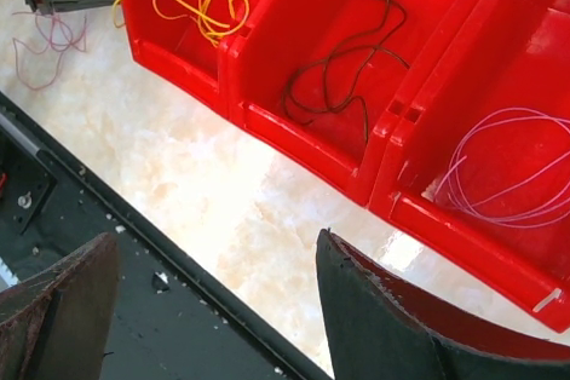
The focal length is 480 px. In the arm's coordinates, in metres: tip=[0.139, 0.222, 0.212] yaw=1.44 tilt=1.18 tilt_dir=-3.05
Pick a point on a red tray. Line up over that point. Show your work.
Red tray: pixel (535, 46)
Going straight down, the gripper lands at: (360, 272)
Gap right in the picture: about 0.119 m
Gap up in the picture: about 0.136 m
Picture right, in the arm's axes = (cos(yaw), sin(yaw)) = (cos(1.44), sin(1.44)) = (0.130, 0.991)
Picture up, in the arm's axes = (-sin(yaw), cos(yaw)) = (-0.991, 0.130)
Move = gap right * picture right + gap up * picture up = 0.119 * (0.130, 0.991) + 0.136 * (-0.991, 0.130) = (-0.119, 0.136) m
New position = tip + move = (0.139, 0.222) + (-0.119, 0.136) = (0.020, 0.358) m
Length of the move = sqrt((-0.119)^2 + 0.136^2) = 0.181 m
Already lined up (within 0.02 m)? 0.181 >= 0.02, so no
